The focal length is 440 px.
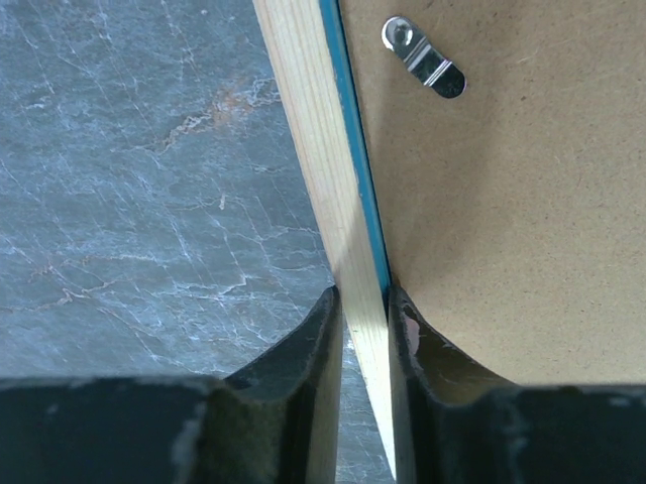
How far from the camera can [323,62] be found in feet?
0.365

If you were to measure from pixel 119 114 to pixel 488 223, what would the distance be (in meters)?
0.124

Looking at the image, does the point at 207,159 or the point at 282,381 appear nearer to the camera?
the point at 282,381

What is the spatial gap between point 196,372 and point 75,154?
0.130 m

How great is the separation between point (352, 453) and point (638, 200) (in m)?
0.209

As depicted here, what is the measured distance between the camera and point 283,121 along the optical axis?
0.132 metres

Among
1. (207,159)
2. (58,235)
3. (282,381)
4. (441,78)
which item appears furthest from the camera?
(58,235)

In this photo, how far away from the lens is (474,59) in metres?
0.103

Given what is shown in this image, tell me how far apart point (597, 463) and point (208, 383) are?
0.096ft

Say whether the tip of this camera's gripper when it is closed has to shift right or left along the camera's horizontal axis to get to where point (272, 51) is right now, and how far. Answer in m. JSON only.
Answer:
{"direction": "left", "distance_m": 0.028}

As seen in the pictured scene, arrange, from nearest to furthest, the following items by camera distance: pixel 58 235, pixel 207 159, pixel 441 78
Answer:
pixel 441 78 < pixel 207 159 < pixel 58 235

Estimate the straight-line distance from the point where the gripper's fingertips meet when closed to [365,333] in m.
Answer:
0.025

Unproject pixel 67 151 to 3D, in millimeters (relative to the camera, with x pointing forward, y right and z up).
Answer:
(168, -92, 33)

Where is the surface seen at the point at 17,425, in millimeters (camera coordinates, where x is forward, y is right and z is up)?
(35, -22, -13)

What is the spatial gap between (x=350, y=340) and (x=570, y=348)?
8.6 centimetres

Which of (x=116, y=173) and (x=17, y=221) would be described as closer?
(x=116, y=173)

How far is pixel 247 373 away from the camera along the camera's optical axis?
8.1cm

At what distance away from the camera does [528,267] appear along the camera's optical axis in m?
0.135

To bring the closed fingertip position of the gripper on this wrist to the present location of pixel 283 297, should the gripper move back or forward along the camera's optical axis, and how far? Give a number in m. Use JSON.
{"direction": "forward", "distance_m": 0.035}

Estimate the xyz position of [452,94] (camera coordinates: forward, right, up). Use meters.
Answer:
(0.109, 0.034, 0.038)

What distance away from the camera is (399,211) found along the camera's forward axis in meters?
0.136

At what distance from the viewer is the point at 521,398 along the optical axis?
3.1 centimetres

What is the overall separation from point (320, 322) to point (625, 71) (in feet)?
0.307

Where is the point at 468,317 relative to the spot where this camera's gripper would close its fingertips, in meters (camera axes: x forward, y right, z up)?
(0.008, 0.039, -0.009)

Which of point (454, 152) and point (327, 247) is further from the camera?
point (327, 247)

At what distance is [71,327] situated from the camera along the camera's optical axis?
253 mm

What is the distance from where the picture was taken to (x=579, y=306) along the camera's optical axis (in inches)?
5.44
